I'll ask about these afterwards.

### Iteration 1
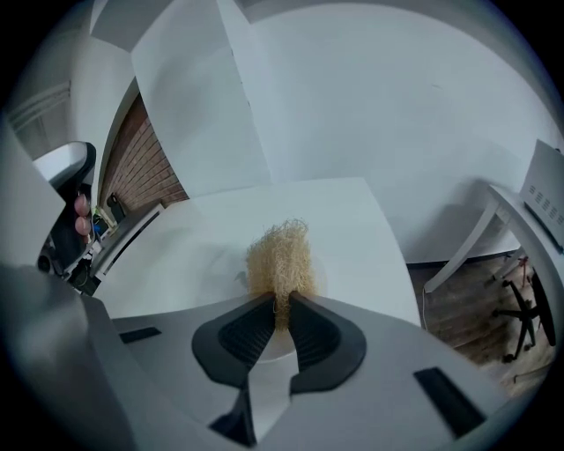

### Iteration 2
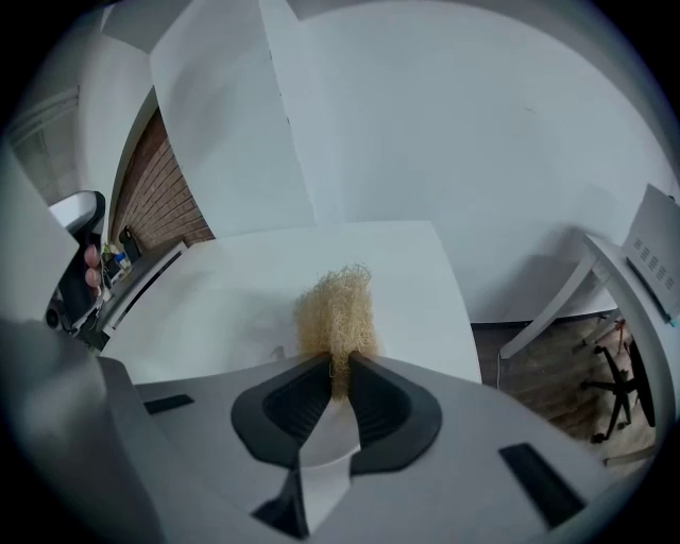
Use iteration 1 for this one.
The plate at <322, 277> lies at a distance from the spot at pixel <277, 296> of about 0.063 m.
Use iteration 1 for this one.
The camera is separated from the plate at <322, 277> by 0.142 m.
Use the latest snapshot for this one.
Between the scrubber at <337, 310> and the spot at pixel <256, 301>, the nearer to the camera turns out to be the scrubber at <337, 310>.
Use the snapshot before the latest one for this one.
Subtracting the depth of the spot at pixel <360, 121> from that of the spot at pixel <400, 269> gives -0.192 m.
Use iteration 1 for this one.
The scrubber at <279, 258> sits 0.114 m from the camera.
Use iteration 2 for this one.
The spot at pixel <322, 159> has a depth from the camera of 0.337 m.
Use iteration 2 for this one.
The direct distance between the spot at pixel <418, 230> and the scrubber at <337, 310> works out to 0.221 m.
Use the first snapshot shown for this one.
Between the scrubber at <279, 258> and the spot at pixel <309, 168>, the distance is 0.430 m.
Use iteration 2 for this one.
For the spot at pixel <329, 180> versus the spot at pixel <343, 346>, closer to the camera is the spot at pixel <343, 346>.
